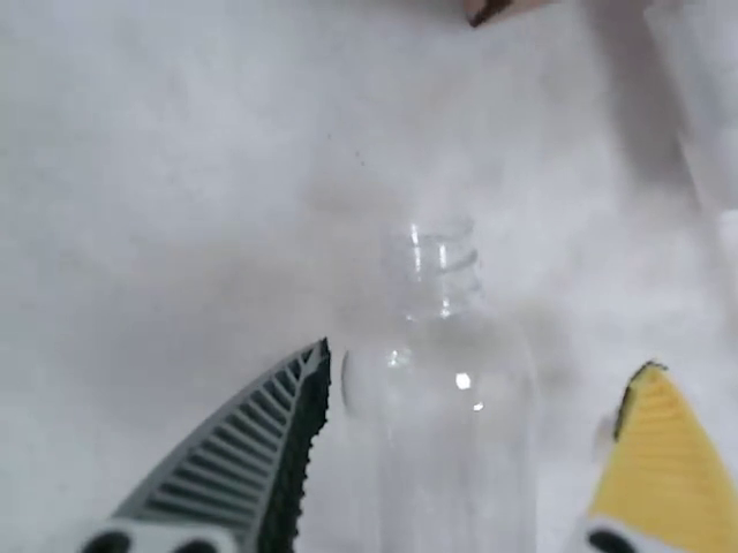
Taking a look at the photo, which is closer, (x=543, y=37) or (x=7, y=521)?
(x=543, y=37)

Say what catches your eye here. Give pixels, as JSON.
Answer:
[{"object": "uncapped clear bottle", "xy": [444, 347]}]

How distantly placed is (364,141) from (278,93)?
0.074ft

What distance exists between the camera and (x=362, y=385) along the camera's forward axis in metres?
0.140

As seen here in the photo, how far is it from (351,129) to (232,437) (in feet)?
0.238

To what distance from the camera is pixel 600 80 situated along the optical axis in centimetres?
11.6

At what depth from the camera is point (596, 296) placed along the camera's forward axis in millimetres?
131

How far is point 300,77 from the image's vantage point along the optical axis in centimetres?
11.9

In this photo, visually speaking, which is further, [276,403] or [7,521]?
[7,521]

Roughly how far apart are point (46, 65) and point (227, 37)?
4.4 cm

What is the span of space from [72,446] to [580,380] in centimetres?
14.7

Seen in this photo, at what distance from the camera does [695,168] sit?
120mm

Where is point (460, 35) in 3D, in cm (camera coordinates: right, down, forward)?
(2.0, -5.4, 11.5)

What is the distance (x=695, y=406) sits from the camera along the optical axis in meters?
0.139

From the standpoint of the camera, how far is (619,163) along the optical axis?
12.1 cm

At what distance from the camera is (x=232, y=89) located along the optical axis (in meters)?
0.121

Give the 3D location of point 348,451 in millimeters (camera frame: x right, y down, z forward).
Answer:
(-6, 48, 146)
